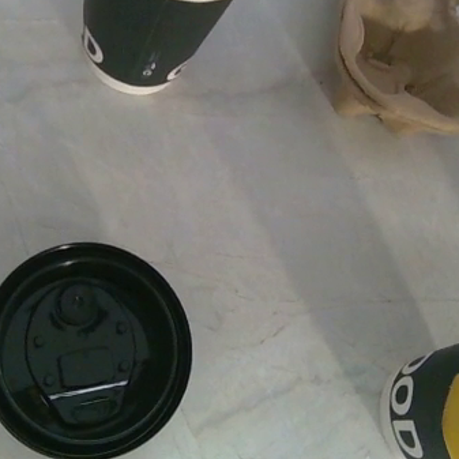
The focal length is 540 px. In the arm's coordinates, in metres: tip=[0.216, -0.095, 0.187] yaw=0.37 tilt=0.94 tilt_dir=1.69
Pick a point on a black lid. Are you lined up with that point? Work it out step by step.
Black lid: pixel (86, 349)
Spot straight below the gripper: (65, 433)
Error right in the image ≈ 0.009 m
Error up in the image ≈ 0.035 m
Image right, in the arm's axes = (cos(yaw), sin(yaw)) = (cos(0.37), sin(0.37)) = (0.932, 0.362)
Image up, in the arm's axes = (-sin(yaw), cos(yaw)) = (-0.362, 0.932)
Move = error right × image right + error up × image up = 0.009 × (0.932, 0.362) + 0.035 × (-0.362, 0.932) = (-0.004, 0.036) m
New position = tip + move = (0.216, -0.095) + (-0.004, 0.036) = (0.212, -0.059) m
Distance to move = √((-0.004)² + 0.036²) = 0.036 m
Lined up (within 0.02 m)? 0.036 ≥ 0.02, so no
